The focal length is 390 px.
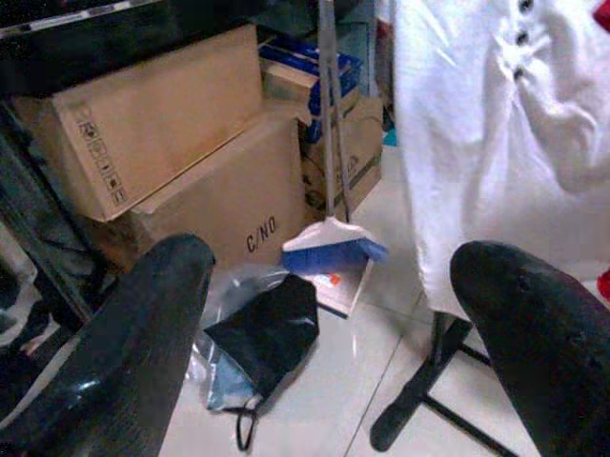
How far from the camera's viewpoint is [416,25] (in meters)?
0.397

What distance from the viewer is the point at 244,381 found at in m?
0.746

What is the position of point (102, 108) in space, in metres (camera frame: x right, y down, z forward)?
(-0.306, -0.176, 0.580)

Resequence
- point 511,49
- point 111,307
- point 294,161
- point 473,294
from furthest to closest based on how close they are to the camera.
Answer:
point 294,161
point 511,49
point 473,294
point 111,307

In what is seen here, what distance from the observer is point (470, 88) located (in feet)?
1.377

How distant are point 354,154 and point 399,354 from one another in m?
0.565

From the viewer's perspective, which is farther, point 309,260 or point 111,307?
point 309,260

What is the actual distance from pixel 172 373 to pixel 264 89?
96.5 centimetres

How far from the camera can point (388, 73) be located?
0.437 m

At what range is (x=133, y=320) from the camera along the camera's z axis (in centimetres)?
6.3

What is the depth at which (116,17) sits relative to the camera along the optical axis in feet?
1.802

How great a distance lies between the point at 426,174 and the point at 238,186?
43.8 centimetres

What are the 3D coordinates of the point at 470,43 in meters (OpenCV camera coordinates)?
(0.171, -0.188, 0.397)

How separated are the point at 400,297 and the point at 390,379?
8.75 inches

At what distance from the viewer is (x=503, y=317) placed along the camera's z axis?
0.265 feet

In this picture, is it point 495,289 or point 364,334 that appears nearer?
point 495,289

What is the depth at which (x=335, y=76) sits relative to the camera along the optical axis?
0.834 metres

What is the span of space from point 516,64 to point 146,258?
0.442 metres

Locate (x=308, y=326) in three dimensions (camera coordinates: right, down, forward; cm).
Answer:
(0.6, 20.5, 78.4)

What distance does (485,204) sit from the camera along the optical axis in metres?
0.487

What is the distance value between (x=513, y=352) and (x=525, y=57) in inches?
16.43

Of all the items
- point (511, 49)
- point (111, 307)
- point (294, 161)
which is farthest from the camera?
point (294, 161)
